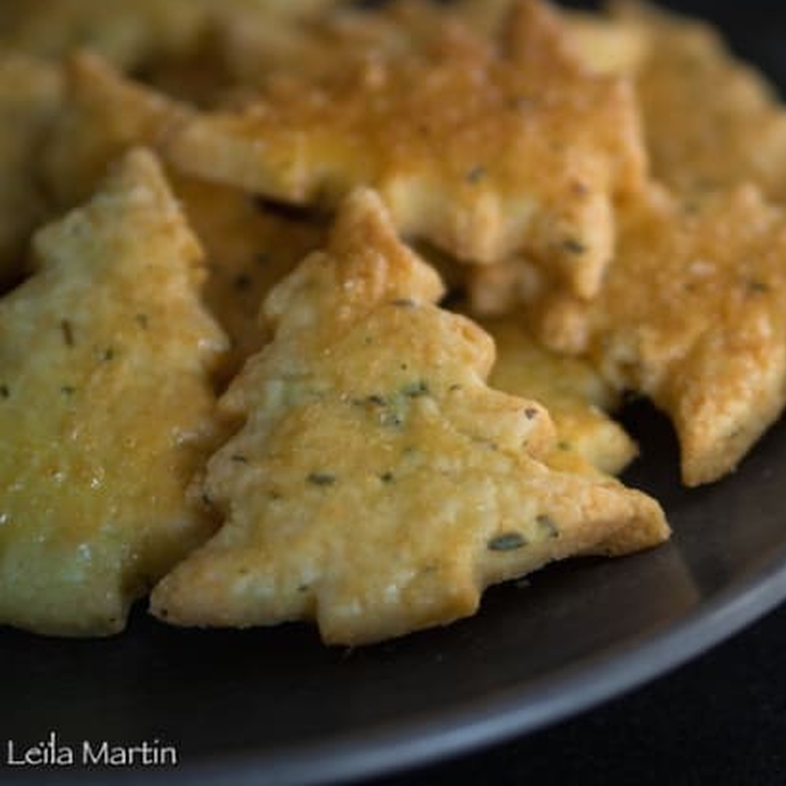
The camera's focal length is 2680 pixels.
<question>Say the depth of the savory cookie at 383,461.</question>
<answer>11.1in</answer>
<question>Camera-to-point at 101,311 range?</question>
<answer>11.9in</answer>
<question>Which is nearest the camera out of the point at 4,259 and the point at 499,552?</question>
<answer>The point at 499,552</answer>
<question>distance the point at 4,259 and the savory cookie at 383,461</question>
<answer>2.7in</answer>
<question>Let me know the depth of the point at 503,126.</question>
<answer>12.8in</answer>
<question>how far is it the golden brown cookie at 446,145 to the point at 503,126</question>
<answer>0.3in</answer>
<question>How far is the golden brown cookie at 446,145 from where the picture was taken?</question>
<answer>12.6in</answer>
